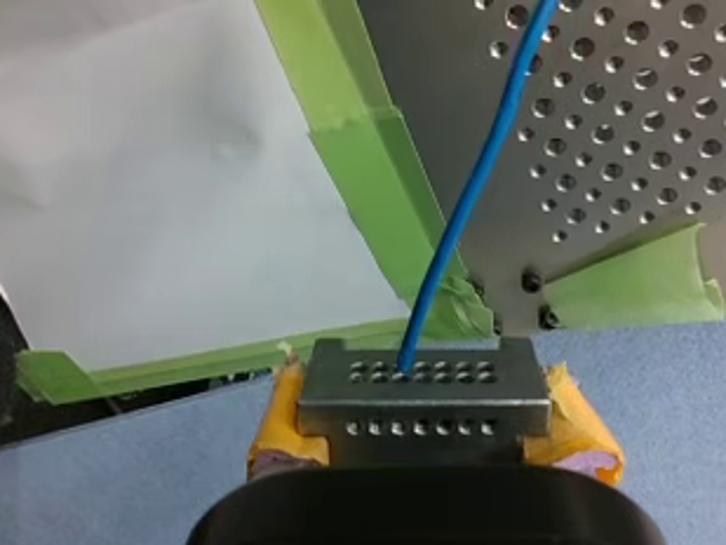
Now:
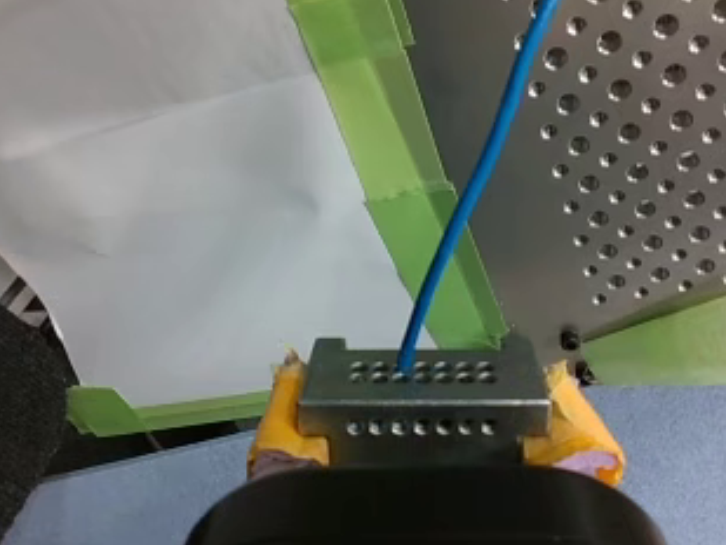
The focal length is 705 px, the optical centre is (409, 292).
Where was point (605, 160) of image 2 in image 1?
[559, 82]
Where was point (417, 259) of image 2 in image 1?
[366, 194]
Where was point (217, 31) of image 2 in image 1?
out of view
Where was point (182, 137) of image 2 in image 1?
[111, 69]
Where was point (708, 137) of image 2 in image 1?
[666, 52]
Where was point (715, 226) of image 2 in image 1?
[676, 152]
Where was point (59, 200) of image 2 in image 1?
out of view
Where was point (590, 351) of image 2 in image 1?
[553, 292]
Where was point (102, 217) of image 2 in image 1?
[36, 164]
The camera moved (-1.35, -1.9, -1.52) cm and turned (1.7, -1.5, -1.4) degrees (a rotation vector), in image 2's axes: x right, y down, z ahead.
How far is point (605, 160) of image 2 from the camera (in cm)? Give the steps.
In image 1: (559, 82)
Lens distortion: small
Corrected for the turn = (559, 82) rotated by (-1.7, 1.5, 1.4) degrees = (582, 107)
Disparity in y = 107 - 160 = -53 px
Pixels from centre = 107 - 292 = -185 px
Depth = (focal length * move down - pixels from centre * move ahead) / disparity = (705 * (-1.9) - (-185) * (-1.52)) / (-53) = (-1339.5 - 281.2) / (-53) = -1620.7 / (-53) = 30.6 cm
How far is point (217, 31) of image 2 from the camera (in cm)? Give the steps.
In image 1: out of view, so can't triangulate
Depth by eye ~ 29.1 cm
